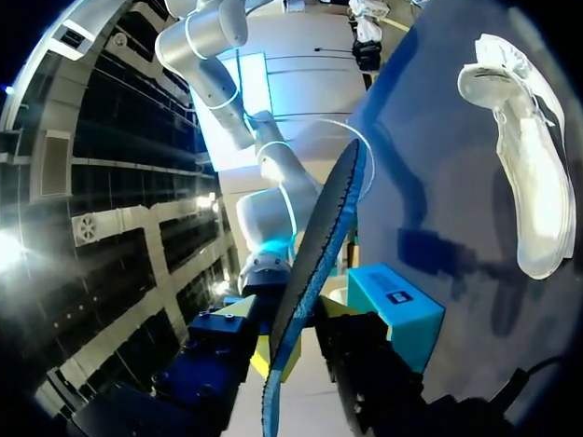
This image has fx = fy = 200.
Report the depth value at pixel (173, 132). Give it in feet.
Approximately 13.4 feet.

Report the depth value at pixel (168, 196). Give it in feet.
Approximately 13.5 feet.

Report the depth value at pixel (426, 307). Give it in feet.
Approximately 1.1 feet.

Report the depth value at pixel (306, 387). Give it in feet.
Approximately 4.8 feet.

Report the depth value at pixel (395, 199). Give it in feet.
Approximately 1.8 feet.

Report the depth value at pixel (215, 296). Give it in feet.
Approximately 17.8 feet.

